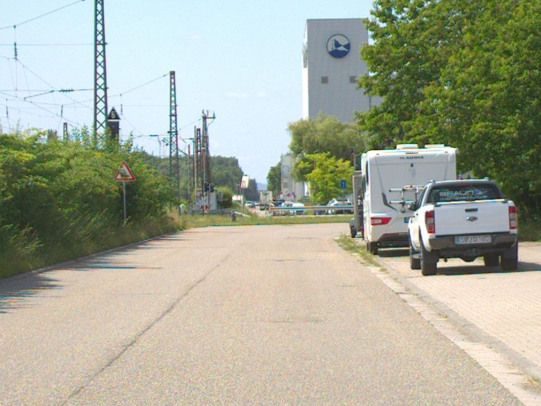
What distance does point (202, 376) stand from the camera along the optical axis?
54.0ft

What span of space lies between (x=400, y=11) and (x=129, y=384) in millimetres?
46165

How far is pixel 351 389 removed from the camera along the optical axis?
1548 centimetres

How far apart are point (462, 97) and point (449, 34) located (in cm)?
386

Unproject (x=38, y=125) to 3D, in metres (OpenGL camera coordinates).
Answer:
(-5.43, 1.79, -46.13)

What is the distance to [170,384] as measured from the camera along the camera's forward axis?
1589 centimetres

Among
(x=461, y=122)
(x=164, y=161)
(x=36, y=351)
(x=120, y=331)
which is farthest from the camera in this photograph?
(x=164, y=161)

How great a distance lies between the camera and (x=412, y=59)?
6076 centimetres

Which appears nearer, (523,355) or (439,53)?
(523,355)

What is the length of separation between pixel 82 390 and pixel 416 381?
2.75 m

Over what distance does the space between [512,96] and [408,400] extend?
42.1 meters

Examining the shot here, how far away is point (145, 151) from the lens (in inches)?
2893

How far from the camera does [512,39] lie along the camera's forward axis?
5688 cm

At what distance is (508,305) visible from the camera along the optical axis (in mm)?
26515

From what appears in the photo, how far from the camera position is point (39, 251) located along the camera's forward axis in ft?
127

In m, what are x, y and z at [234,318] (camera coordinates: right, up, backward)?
(-0.45, -1.43, -24.43)

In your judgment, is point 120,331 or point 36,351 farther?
point 120,331

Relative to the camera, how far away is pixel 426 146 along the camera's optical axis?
50876mm

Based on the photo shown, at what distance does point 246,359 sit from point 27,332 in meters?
4.09

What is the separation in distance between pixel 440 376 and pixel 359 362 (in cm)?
147

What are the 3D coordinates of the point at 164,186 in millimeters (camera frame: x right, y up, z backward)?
(-3965, 629, -73231)

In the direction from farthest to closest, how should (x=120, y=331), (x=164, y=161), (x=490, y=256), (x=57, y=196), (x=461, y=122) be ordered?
(x=164, y=161)
(x=461, y=122)
(x=57, y=196)
(x=490, y=256)
(x=120, y=331)

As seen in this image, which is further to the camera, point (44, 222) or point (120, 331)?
point (44, 222)
